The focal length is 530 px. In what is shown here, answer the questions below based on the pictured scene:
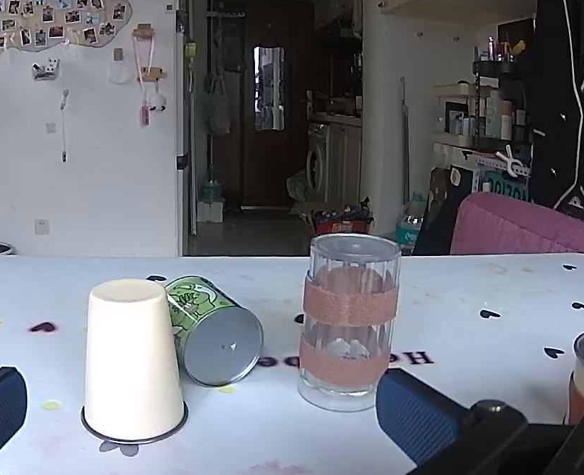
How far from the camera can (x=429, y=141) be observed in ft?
8.57

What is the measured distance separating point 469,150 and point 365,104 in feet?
3.45

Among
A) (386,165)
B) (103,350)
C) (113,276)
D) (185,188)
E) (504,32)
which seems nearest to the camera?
(103,350)

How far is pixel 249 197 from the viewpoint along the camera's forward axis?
4778 mm

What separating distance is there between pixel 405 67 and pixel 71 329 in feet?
7.84

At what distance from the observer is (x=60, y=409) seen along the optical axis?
0.38 meters

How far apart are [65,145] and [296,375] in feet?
7.86

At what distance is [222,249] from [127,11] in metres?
1.64

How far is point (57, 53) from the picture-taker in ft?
7.77

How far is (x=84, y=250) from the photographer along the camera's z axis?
8.637ft

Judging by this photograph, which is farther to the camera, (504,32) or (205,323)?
(504,32)

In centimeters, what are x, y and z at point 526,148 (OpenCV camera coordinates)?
(78.2, -28.9, 161.3)

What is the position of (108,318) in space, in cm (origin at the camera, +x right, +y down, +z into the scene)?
(-12.2, 5.4, 33.6)

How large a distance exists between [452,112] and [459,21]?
630mm

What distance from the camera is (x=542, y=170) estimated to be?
48.60 inches

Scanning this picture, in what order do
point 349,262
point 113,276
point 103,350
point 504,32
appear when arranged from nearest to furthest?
point 103,350 → point 349,262 → point 113,276 → point 504,32

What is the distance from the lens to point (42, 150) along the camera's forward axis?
2471 mm

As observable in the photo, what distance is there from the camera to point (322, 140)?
13.358 feet

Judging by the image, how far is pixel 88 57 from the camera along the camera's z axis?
2.40 meters

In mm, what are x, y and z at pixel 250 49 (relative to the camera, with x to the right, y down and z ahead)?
(-327, -1650, 4459)

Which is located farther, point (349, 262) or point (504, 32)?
point (504, 32)

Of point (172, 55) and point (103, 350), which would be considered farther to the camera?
point (172, 55)

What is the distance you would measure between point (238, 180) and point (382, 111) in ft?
7.43
